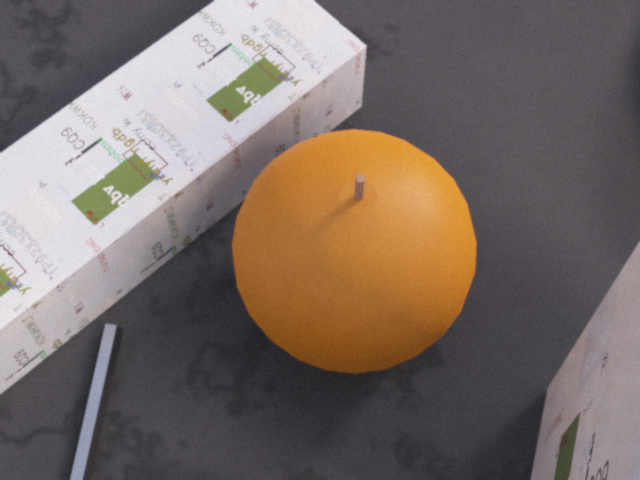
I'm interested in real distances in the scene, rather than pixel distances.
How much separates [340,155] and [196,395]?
0.090 meters

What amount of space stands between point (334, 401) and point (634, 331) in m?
0.127

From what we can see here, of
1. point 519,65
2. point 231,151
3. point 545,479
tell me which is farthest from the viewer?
point 519,65

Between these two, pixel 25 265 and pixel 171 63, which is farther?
pixel 171 63

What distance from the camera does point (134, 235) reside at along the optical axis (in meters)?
0.317

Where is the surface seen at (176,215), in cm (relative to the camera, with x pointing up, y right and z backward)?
(0.8, -4.4, -32.7)

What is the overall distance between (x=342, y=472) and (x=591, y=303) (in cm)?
9.7

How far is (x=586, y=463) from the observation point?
0.234 metres

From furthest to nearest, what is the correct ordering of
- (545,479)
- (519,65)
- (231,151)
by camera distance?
(519,65) → (231,151) → (545,479)

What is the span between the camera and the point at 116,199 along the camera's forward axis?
31.5 cm

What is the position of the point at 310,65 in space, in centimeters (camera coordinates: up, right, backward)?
(5.5, -0.3, -33.7)

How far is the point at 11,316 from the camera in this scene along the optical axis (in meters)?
0.298

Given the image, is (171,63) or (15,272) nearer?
(15,272)

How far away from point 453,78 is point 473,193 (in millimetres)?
47

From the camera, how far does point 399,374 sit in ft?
1.082

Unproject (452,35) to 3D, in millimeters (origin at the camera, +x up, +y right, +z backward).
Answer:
(75, 48, -388)

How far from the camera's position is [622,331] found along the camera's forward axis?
0.757ft

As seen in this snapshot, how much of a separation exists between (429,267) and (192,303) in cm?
9.1

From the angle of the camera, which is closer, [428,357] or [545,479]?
[545,479]

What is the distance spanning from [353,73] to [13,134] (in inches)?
4.70

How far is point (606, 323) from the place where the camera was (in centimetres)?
25.3

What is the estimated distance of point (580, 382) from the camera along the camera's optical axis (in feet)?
0.883

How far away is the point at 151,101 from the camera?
331mm
